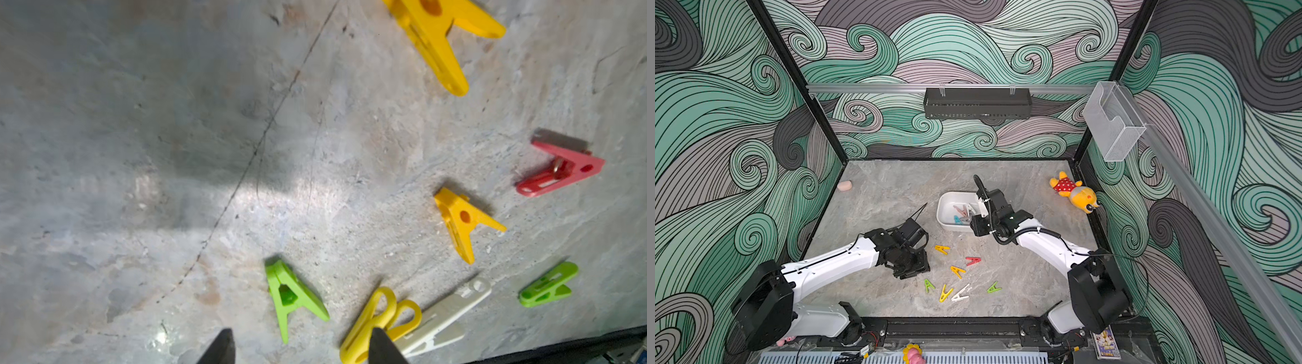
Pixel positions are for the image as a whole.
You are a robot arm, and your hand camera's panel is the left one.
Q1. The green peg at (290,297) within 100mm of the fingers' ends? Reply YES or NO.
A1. YES

